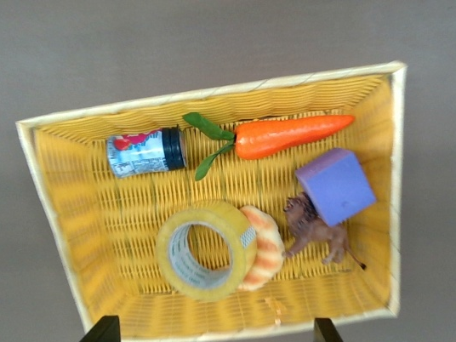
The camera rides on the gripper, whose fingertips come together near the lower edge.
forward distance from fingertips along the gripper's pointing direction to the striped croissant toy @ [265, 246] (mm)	237
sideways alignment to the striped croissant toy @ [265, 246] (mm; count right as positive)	+41
